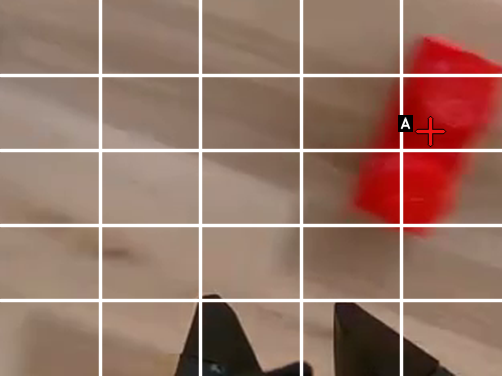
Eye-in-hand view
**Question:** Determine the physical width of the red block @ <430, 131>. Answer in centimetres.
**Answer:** 2.9 cm

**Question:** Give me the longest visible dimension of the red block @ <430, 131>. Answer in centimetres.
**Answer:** 6.0 cm

